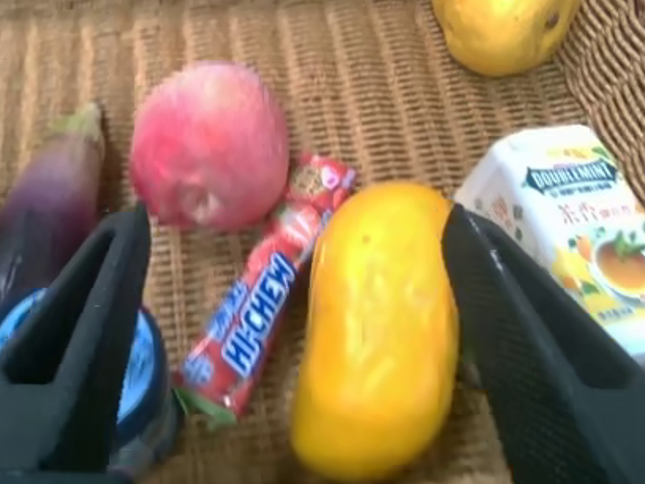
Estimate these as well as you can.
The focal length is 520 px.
Q: Is the mango located at (377, 331)'s width under 0.1 m?
A: Yes
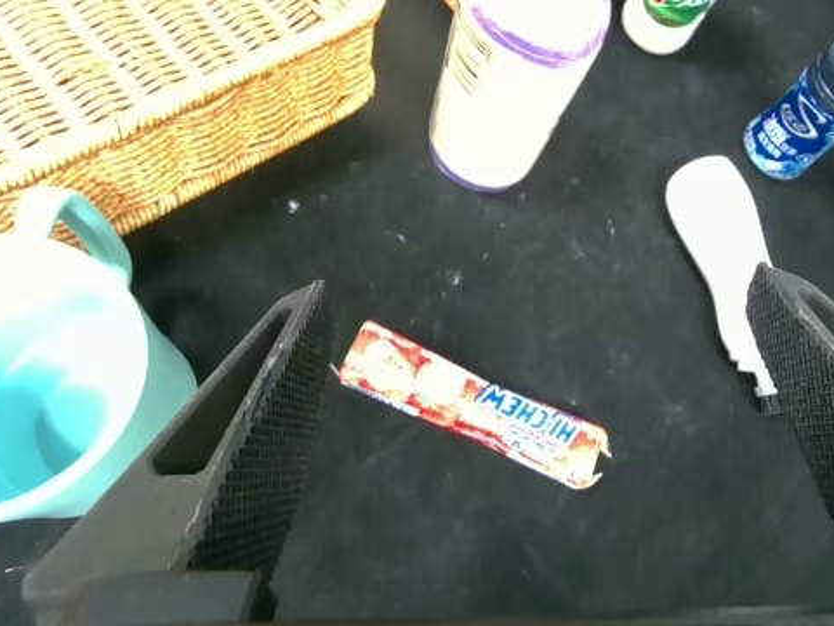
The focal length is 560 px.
Q: Is the candy stick located at (469, 404)'s width under 0.04 m?
A: Yes
